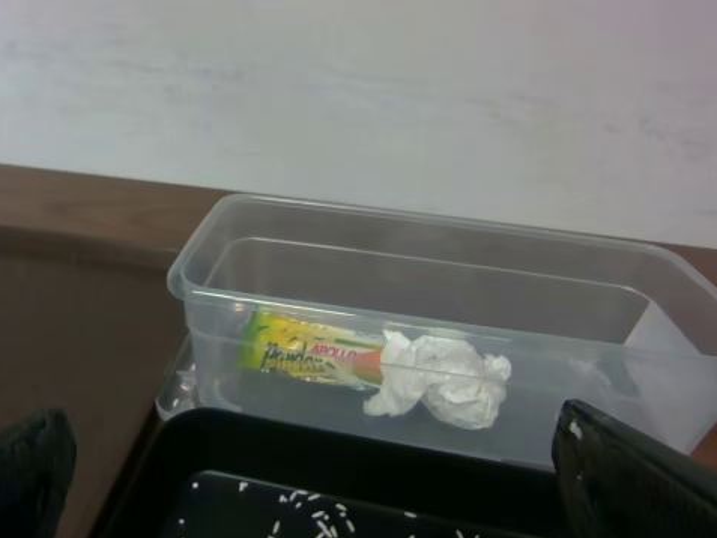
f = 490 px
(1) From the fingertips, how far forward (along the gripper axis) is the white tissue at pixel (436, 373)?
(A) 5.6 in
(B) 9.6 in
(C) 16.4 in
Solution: A
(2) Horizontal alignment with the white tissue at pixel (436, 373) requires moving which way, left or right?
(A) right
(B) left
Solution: A
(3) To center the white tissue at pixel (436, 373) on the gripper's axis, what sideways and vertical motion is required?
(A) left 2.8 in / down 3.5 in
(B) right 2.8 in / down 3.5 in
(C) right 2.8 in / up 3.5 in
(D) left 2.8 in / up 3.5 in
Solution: B
